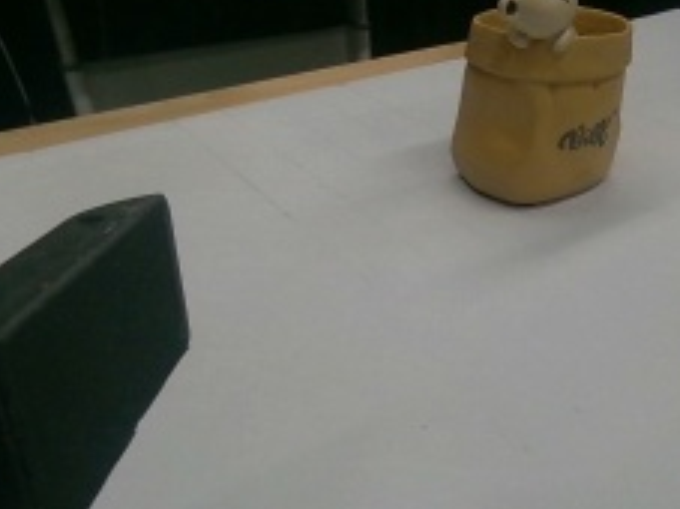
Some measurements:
Find the distance between the surface at 378,339 and the surface at 256,267. Roughly is fine.
Answer:
Approx. 0.07 m
depth from camera for the surface at 31,462
Roughly is fine.
Answer:
Approx. 0.07 m
Quick one: depth of the surface at 354,417? Roughly is fine.
Answer:
Approx. 0.20 m
How far are the surface at 480,378 and the surface at 319,408 from each other? Roughly is fine.
Answer:
Approx. 0.05 m
i need the depth for the surface at 378,339
Roughly is fine.
Answer:
Approx. 0.23 m
Is the surface at 256,267 at less than 0.2 m from the camera?
Answer:
No
